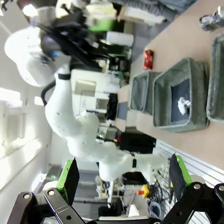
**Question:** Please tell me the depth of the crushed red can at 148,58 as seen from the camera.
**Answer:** 99.7 centimeters

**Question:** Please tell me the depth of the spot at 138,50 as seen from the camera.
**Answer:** 466.1 centimeters

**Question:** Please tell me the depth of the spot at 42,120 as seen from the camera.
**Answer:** 531.3 centimeters

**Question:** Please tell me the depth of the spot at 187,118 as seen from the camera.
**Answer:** 56.8 centimeters

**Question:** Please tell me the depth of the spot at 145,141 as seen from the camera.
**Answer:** 216.4 centimeters

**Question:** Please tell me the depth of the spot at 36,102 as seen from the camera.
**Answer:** 449.9 centimeters

